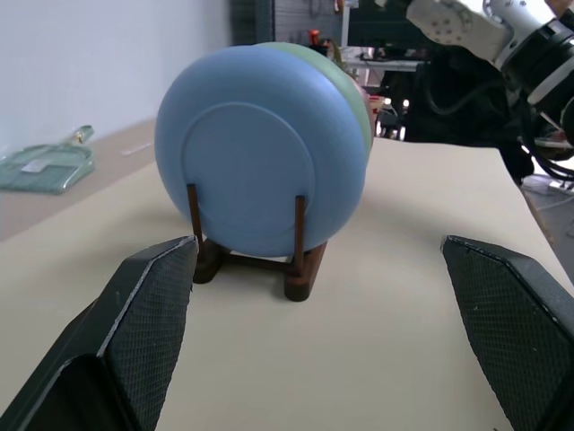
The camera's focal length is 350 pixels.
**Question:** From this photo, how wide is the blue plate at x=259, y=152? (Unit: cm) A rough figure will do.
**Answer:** 17 cm

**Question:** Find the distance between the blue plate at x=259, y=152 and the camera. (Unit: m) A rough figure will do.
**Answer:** 0.26 m

